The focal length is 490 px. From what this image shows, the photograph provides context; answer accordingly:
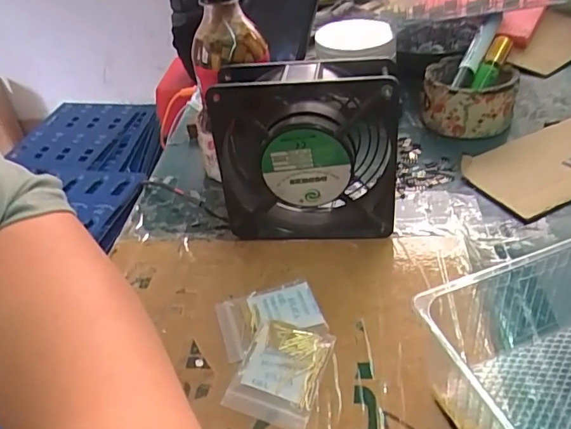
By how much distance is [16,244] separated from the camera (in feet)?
0.824

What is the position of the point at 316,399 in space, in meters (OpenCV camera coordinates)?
(0.017, 0.098, 0.259)

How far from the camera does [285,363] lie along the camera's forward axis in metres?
0.273

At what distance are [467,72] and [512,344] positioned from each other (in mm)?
262

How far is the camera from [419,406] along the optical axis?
0.822 feet

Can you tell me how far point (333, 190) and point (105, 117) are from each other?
24.42 inches

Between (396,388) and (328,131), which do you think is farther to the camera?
(328,131)

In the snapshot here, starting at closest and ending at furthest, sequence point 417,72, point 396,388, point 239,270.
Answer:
point 396,388 → point 239,270 → point 417,72

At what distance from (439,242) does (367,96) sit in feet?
0.401

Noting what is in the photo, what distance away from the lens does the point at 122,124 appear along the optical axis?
81.8 centimetres

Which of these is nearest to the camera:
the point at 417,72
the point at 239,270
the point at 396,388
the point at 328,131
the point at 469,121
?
the point at 396,388

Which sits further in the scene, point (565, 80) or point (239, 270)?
point (565, 80)

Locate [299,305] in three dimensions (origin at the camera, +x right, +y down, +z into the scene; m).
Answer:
(0.009, 0.058, 0.308)

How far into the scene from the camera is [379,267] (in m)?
0.327

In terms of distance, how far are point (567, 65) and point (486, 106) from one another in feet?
0.626

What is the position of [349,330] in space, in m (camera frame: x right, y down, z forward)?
(0.039, 0.069, 0.292)

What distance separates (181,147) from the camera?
1.623 feet

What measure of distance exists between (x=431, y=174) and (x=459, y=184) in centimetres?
2.4

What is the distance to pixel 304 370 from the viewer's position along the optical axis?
27.0 cm

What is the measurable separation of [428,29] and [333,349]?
417mm

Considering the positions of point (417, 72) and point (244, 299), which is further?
point (417, 72)

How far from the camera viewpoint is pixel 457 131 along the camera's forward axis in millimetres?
441

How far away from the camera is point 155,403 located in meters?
0.189
